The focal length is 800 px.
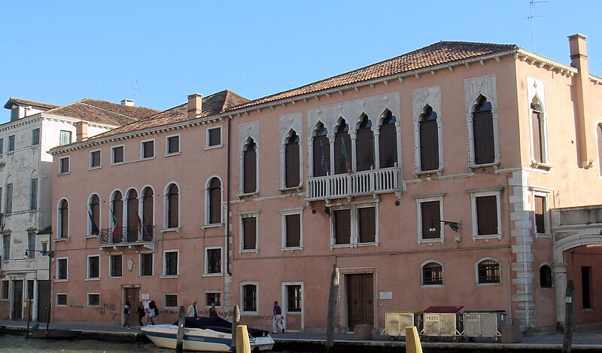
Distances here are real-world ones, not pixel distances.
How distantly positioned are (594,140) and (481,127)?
15.7 ft

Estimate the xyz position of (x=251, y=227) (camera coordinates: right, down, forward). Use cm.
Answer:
(-184, 191, 2970)

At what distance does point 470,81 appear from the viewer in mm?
23922

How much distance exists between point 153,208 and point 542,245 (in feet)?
54.9

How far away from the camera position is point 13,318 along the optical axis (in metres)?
40.2

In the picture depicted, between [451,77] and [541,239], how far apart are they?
18.2 feet

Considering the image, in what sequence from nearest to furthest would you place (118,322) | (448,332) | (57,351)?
(448,332)
(57,351)
(118,322)

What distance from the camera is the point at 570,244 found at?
23.1m

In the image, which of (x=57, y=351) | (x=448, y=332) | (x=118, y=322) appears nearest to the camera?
(x=448, y=332)

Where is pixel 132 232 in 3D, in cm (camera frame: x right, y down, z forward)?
(-714, 238, 3362)

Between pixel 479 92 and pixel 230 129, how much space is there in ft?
34.9

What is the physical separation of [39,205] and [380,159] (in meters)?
20.5

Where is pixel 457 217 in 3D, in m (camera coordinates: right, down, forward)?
(4.69, 1.24, 23.88)

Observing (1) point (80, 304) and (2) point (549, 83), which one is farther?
(1) point (80, 304)

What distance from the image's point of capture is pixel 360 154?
26484mm

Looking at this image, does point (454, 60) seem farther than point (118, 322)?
No

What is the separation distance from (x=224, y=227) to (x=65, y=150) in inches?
466

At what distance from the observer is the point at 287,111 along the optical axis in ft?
94.2

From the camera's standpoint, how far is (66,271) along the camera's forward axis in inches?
1463

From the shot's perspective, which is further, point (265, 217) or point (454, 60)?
point (265, 217)

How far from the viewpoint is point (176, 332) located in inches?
1017

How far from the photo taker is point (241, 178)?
30.0 m

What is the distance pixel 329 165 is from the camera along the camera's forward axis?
1072 inches
